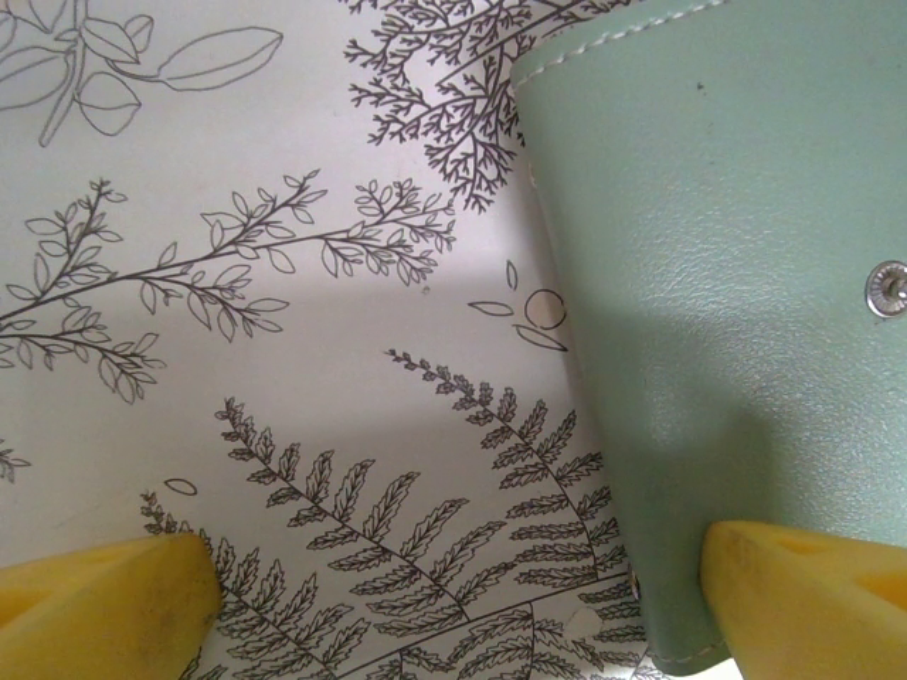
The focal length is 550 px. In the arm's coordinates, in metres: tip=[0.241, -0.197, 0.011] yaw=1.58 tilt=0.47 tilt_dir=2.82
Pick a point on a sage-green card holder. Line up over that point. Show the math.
Sage-green card holder: pixel (716, 142)
Going straight down, the gripper lands at: (465, 535)
Offset right in the picture ≈ 0.035 m
Offset up in the picture ≈ 0.064 m
Picture right, in the arm's axes = (cos(yaw), sin(yaw)) = (cos(1.58), sin(1.58)) = (-0.009, 1.000)
Picture up, in the arm's axes = (-sin(yaw), cos(yaw)) = (-1.000, -0.009)
Move = offset right * picture right + offset up * picture up = 0.035 * (-0.009, 1.000) + 0.064 * (-1.000, -0.009) = (-0.064, 0.034) m
Goal = tip + move = (0.241, -0.197) + (-0.064, 0.034) = (0.177, -0.163) m
Distance to move = sqrt((-0.064)^2 + 0.034^2) = 0.072 m
Lined up before moving (within 0.02 m)? 0.072 >= 0.02, so no
